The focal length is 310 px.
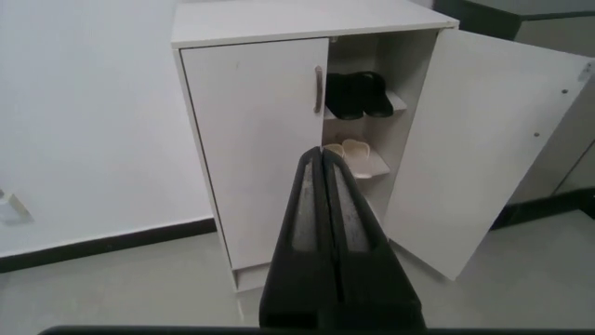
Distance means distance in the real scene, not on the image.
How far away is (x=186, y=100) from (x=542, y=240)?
129.8 centimetres

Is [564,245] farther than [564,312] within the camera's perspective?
Yes

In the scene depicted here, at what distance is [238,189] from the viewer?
622 millimetres

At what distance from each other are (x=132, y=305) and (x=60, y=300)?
22.1 centimetres

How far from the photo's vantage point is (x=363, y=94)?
2.329 feet

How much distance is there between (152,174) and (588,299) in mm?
1409

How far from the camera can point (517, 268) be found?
40.11 inches

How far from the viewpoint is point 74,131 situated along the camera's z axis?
738 millimetres

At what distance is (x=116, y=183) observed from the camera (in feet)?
2.840

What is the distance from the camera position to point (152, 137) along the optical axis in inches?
31.49

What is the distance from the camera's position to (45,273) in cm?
96.3

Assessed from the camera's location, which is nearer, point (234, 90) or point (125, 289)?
point (234, 90)

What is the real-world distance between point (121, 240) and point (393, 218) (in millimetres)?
872

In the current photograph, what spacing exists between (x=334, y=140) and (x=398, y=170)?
24.4cm

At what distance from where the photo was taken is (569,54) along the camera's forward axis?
1.425 feet

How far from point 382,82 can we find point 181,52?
0.477 meters

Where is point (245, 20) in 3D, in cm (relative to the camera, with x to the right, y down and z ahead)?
(-8.1, -24.2, 48.7)

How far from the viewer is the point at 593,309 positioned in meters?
0.941

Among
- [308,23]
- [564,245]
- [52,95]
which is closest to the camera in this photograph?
[308,23]

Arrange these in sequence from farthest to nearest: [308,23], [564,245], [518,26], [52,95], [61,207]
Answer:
1. [564,245]
2. [61,207]
3. [52,95]
4. [518,26]
5. [308,23]

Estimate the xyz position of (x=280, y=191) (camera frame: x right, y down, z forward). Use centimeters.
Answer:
(-3.5, 4.4, 66.6)

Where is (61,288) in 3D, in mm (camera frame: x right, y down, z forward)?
(-721, 363, 927)

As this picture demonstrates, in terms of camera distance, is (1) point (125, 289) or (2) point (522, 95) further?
(1) point (125, 289)
